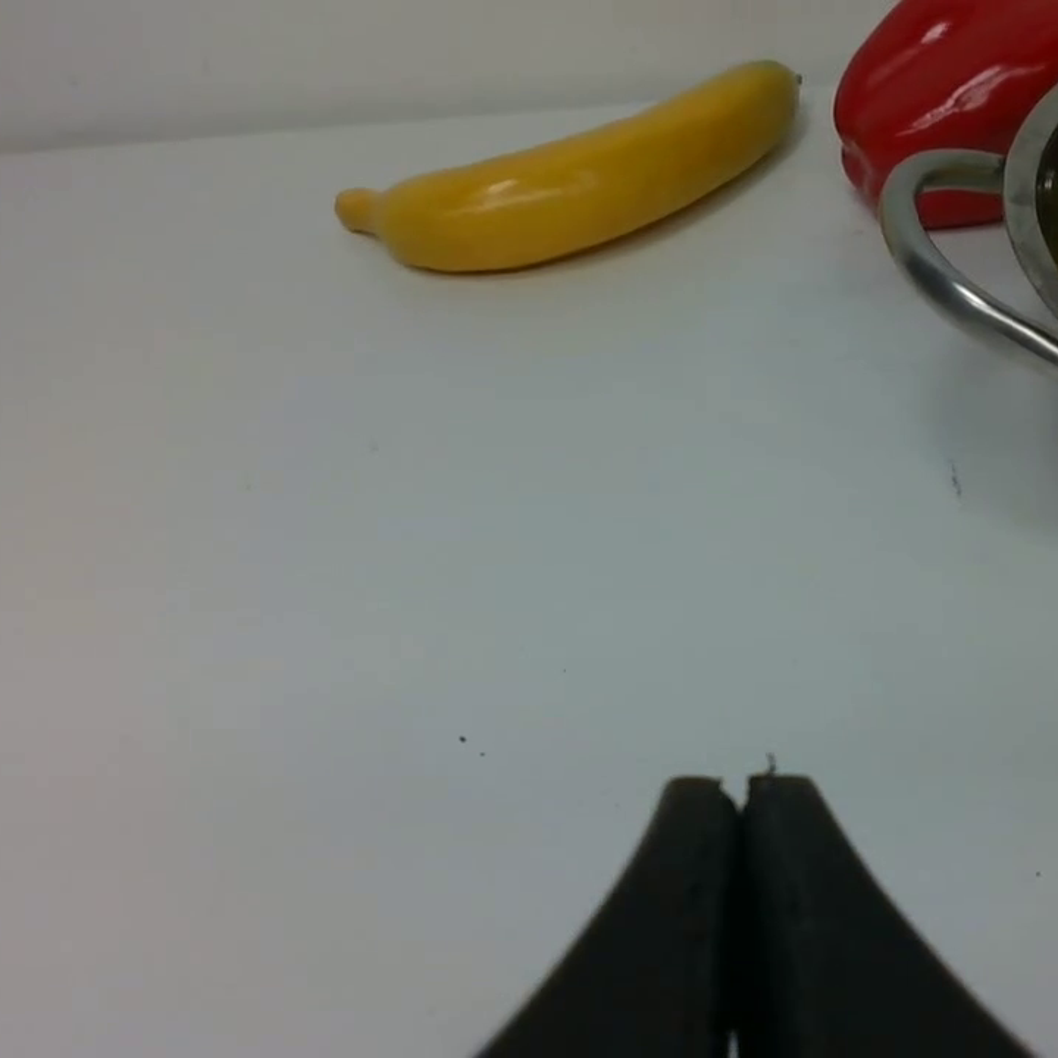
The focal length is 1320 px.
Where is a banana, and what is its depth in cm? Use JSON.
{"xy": [513, 210], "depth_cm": 45.2}
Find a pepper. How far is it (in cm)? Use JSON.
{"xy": [958, 63], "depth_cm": 43.2}
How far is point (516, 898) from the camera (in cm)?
26.9
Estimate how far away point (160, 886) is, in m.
0.276
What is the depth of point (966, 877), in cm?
26.6
